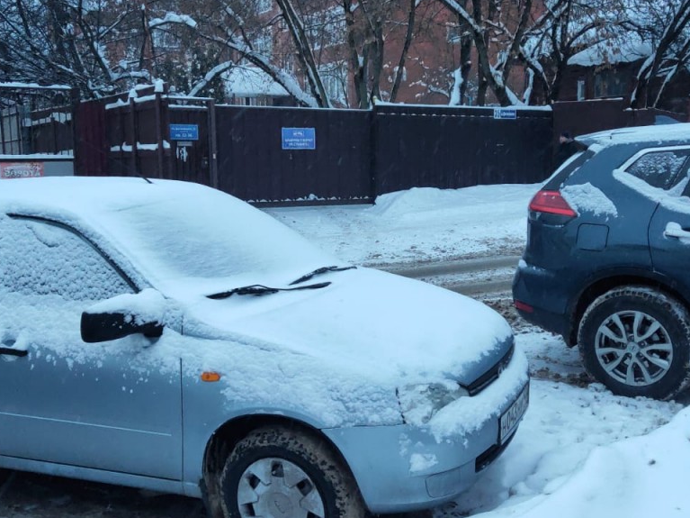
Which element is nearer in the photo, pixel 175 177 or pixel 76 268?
pixel 76 268

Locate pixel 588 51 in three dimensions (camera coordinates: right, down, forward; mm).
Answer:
(8622, -7310, 30133)

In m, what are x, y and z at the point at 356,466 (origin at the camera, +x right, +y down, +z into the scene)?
(0.05, 0.83, 3.43)

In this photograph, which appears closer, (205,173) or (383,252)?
(383,252)

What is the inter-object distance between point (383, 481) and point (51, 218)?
2053 millimetres

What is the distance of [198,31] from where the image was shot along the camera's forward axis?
68.5ft

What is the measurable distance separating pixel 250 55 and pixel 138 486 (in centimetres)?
1885

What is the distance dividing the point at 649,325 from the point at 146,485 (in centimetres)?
318

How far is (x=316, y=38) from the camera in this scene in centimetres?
2316

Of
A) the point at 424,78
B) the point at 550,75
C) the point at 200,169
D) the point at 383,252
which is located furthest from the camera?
the point at 424,78

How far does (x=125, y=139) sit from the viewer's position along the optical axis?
15497 mm

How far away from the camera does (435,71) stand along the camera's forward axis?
130 feet

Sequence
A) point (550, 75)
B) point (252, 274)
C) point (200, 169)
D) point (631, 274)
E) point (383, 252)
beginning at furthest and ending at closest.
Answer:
point (550, 75)
point (200, 169)
point (383, 252)
point (631, 274)
point (252, 274)

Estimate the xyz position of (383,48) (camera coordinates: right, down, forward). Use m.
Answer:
(1.13, -6.12, 24.93)

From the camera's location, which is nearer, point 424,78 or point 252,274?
point 252,274

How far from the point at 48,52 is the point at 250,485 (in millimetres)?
19522

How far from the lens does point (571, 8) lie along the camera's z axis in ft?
68.5

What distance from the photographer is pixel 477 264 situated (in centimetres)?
1135

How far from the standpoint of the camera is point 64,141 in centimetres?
1640

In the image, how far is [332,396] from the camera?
343cm

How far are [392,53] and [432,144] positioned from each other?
17.0 metres

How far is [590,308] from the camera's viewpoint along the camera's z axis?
543 centimetres

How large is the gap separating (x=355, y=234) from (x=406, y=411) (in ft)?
37.2
